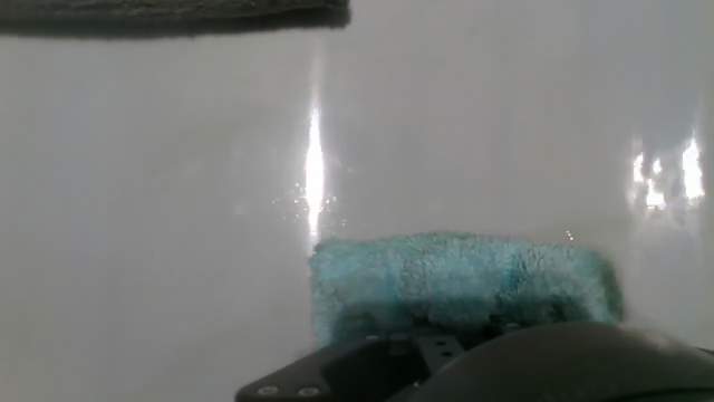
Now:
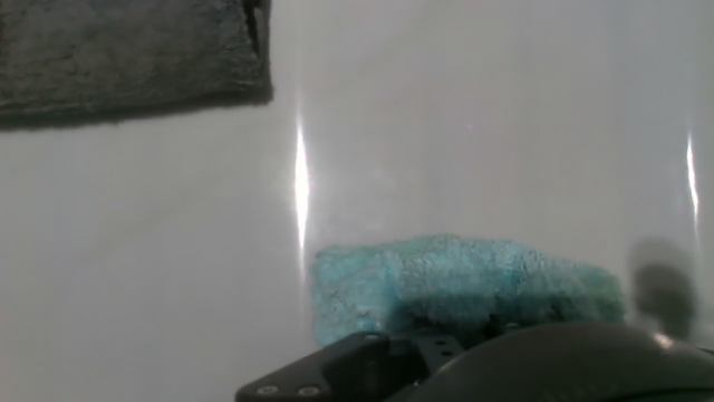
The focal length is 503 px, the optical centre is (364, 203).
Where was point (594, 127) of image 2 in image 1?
[649, 68]
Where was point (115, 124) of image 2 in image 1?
[193, 37]
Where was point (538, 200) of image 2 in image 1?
[597, 132]
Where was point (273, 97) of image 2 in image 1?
[350, 21]
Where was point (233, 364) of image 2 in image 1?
[306, 275]
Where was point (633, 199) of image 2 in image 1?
[681, 136]
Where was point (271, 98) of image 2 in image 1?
[348, 22]
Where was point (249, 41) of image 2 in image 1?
out of view
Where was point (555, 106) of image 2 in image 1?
[615, 46]
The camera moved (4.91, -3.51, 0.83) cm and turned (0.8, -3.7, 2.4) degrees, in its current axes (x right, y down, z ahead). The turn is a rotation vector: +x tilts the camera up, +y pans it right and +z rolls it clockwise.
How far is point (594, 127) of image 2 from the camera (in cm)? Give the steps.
Same point in image 1: (649, 68)
Lens distortion: small
Corrected for the turn = (649, 68) rotated by (-0.8, 3.7, -2.4) degrees = (686, 57)
Shift in x = 686 - 594 = 92 px
Pixels from centre = 686 - 364 = 322 px
Depth = (focal length × move right - pixels from centre × move ahead) / shift = (503 × 4.91 - 322 × 0.83) / 92 = (2469.73 - 267.26) / 92 = 2202.47 / 92 = 23.9 cm
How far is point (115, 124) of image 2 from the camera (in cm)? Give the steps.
Same point in image 1: (193, 37)
Lens distortion: small
Corrected for the turn = (193, 37) rotated by (-0.8, 3.7, -2.4) degrees = (223, 54)
Shift in x = 223 - 115 = 108 px
Pixels from centre = 223 - 364 = -141 px
Depth = (focal length × move right - pixels from centre × move ahead) / shift = (503 × 4.91 - (-141) × 0.83) / 108 = (2469.73 - (-117.03)) / 108 = 2586.76 / 108 = 24.0 cm
